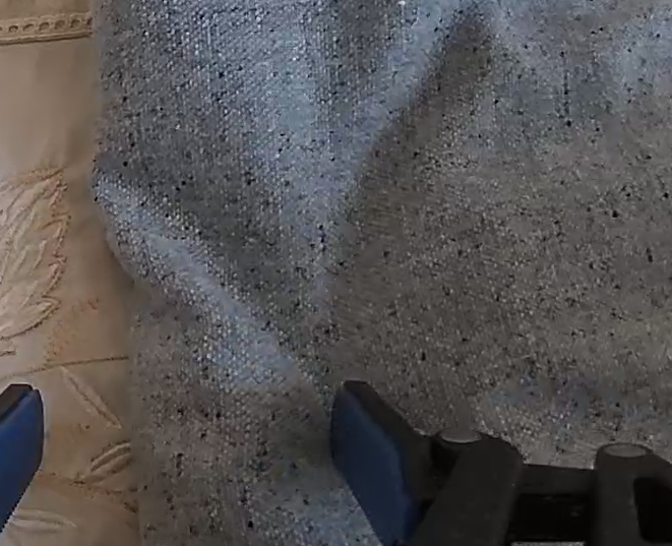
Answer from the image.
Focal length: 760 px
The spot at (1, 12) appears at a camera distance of 18.1 centimeters.
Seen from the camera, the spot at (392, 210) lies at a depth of 16.2 centimeters.
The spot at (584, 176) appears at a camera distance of 16.8 centimeters.
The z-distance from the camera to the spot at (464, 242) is 15.9 centimeters.
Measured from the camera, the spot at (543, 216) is 16.3 centimeters away.
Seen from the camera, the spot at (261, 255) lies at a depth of 15.2 centimeters.
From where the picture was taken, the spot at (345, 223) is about 16.0 centimeters away.
